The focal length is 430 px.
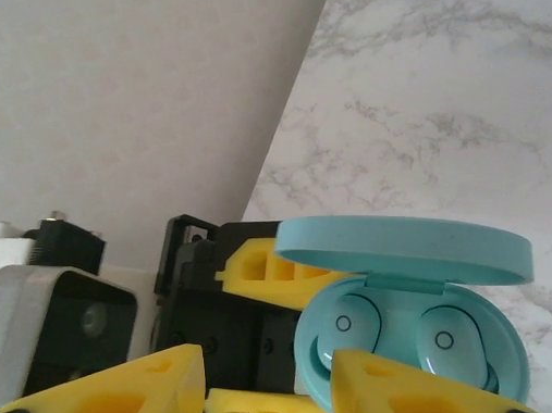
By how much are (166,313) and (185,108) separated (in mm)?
575

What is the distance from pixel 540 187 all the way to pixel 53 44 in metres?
0.591

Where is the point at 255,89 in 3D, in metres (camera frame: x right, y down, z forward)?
(-0.037, -0.207, 0.756)

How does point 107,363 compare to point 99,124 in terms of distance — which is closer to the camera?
point 107,363

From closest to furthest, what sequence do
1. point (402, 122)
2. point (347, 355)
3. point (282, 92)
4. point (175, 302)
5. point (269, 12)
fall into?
point (347, 355)
point (175, 302)
point (402, 122)
point (269, 12)
point (282, 92)

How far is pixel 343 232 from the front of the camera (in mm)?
92

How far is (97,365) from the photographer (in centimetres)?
12.3

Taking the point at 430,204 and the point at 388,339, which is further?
the point at 430,204

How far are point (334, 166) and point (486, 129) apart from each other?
20.6cm

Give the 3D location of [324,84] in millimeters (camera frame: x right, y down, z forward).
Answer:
(75, -187, 657)

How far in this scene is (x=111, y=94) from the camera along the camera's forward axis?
2.022ft

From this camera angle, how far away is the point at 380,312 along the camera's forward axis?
0.389 ft

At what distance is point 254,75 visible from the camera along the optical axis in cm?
74.7

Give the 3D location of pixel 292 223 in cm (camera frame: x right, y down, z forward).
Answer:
(0.4, 0.4, 10.4)

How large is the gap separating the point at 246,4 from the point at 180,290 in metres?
0.656

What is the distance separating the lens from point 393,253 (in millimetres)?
86

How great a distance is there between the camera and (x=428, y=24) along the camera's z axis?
0.530m

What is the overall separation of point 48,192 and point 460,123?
1.781 feet

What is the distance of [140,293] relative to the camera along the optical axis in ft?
0.548

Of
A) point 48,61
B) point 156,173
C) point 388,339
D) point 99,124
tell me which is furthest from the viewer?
point 156,173

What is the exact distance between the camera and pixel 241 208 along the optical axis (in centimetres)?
79.8

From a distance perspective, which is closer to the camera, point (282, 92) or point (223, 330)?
point (223, 330)

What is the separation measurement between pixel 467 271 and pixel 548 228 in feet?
1.106
